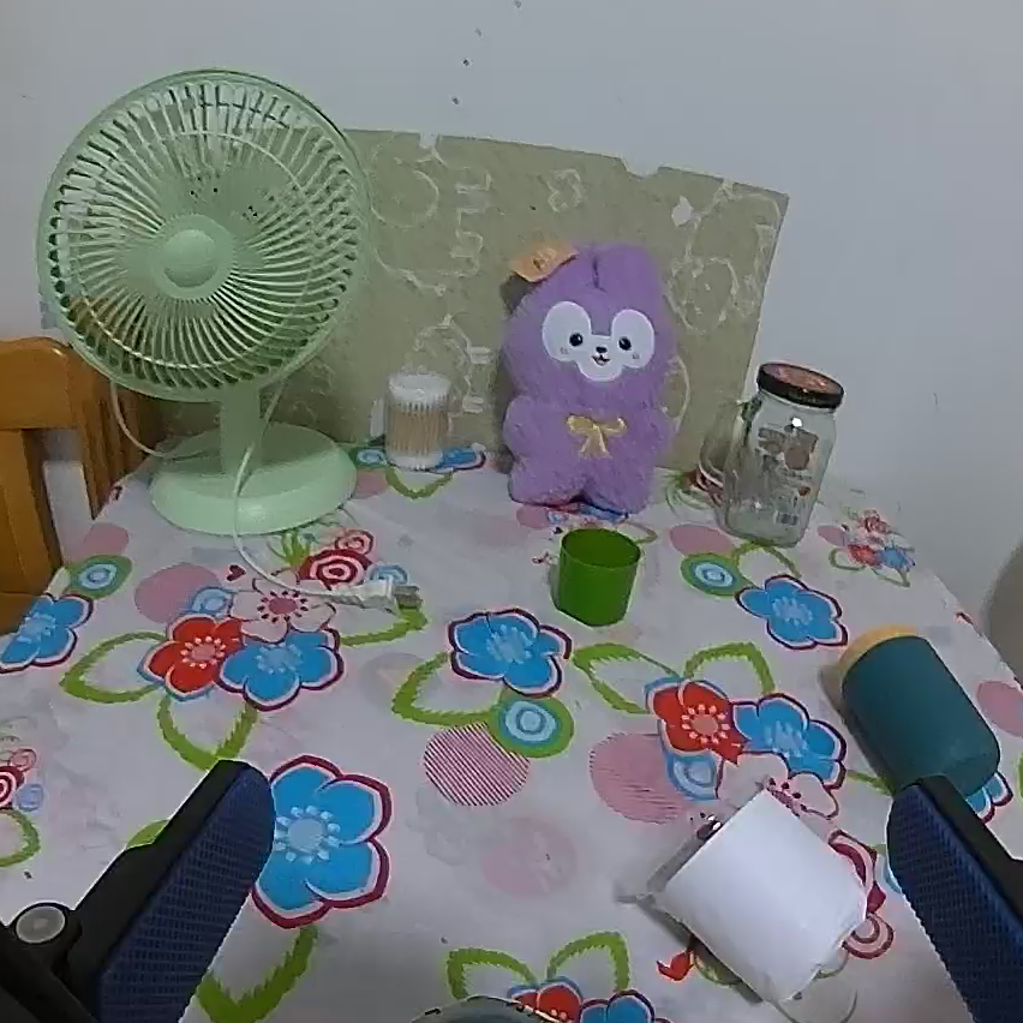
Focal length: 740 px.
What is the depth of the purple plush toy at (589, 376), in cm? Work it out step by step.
Real size ≈ 12.6 cm
Endpoints: (511, 374), (664, 378)
Apparent size = √((664 - 511)² + (378 - 374)²) = 153 px
Depth = focal length × real size / apparent size = 740 × 12.6 / 153 = 60.9 cm
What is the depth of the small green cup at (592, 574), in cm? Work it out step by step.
Real size ≈ 5.0 cm
Endpoints: (557, 565), (632, 585)
Apparent size = √((632 - 557)² + (585 - 565)²) = 78 px
Depth = focal length × real size / apparent size = 740 × 5.0 / 78 = 47.4 cm
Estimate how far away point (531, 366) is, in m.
0.581
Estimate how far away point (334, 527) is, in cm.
53.7
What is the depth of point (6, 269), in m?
0.499
